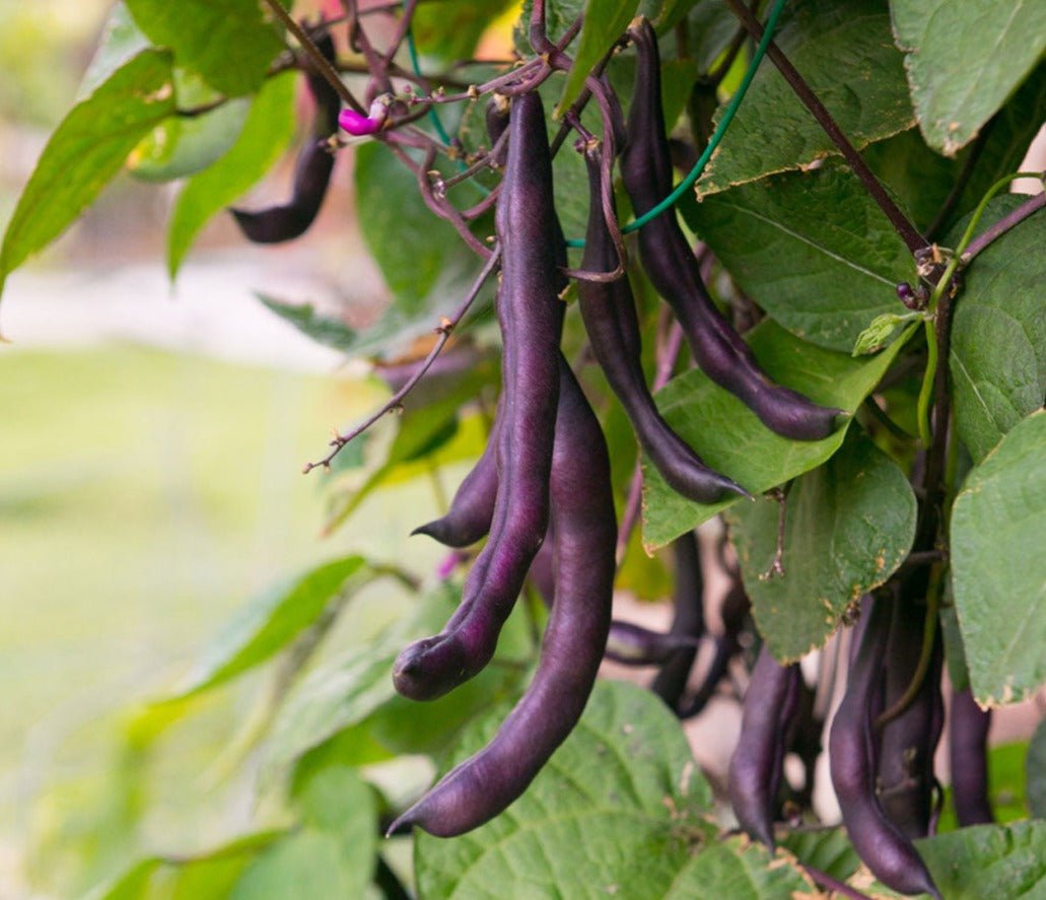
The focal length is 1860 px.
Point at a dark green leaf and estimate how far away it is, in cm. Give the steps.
Location: (746, 432)
Edges: (643, 507), (899, 338)
Size in the image = sqrt((899 - 643)^2 + (507 - 338)^2) = 307 px
Actual size: about 7.5 cm
Distance = focal length * actual size / size in the image = 1860 * 7.5 / 307 = 45.4 cm
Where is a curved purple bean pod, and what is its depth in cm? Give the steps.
Location: (517, 417)
Edges: (472, 676), (539, 98)
Size in the image = sqrt((539 - 472)^2 + (676 - 98)^2) = 582 px
Actual size: about 12.7 cm
Distance = focal length * actual size / size in the image = 1860 * 12.7 / 582 = 40.6 cm
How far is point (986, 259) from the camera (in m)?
0.439
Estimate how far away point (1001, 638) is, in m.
0.381
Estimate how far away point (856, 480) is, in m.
0.468
